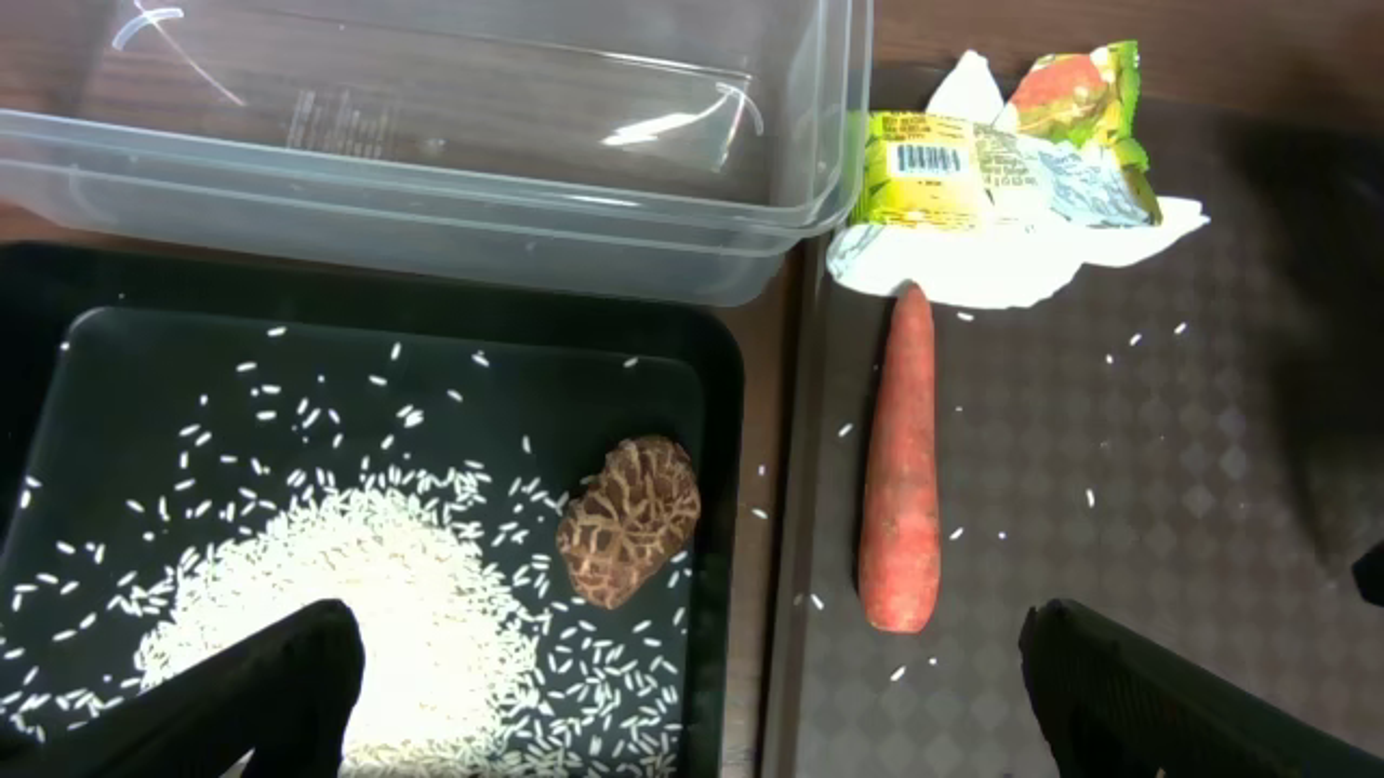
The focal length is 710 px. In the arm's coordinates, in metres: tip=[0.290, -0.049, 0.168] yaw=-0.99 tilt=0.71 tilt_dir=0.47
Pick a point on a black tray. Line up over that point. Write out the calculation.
Black tray: at (89, 370)
Spot straight below the gripper: (647, 591)
Error right in the picture ≈ -0.216 m
Error up in the picture ≈ 0.079 m
Picture right, in the arm's axes = (cos(yaw), sin(yaw)) = (cos(-0.99), sin(-0.99)) = (0.549, -0.836)
Picture up, in the arm's axes = (-sin(yaw), cos(yaw)) = (0.836, 0.549)
Move = error right * picture right + error up * picture up = -0.216 * (0.549, -0.836) + 0.079 * (0.836, 0.549) = (-0.053, 0.224) m
New position = tip + move = (0.290, -0.049) + (-0.053, 0.224) = (0.237, 0.175) m
Distance to move = sqrt((-0.053)^2 + 0.224^2) = 0.230 m
Lined up already (within 0.02 m)? 0.230 >= 0.02, so no
